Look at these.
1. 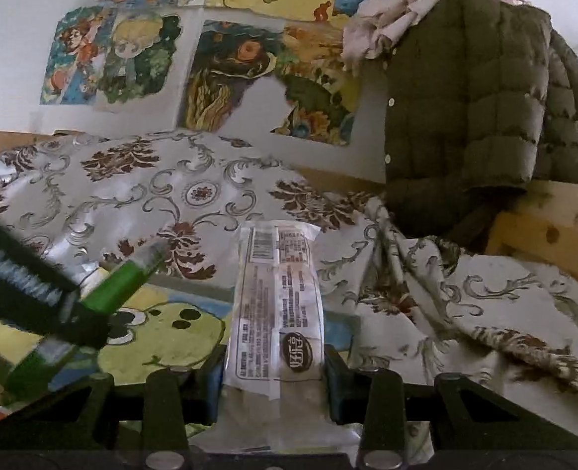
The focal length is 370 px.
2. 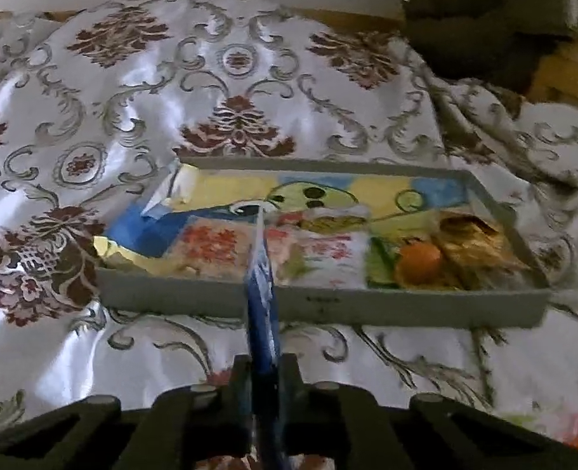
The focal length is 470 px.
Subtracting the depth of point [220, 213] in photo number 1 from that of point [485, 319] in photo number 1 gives -9.5 inches.
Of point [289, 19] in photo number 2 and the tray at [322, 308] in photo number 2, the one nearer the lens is the tray at [322, 308] in photo number 2.
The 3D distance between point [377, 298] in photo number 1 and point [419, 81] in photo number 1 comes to 21.0 inches.
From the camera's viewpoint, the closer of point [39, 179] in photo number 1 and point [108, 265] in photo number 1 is point [108, 265] in photo number 1.
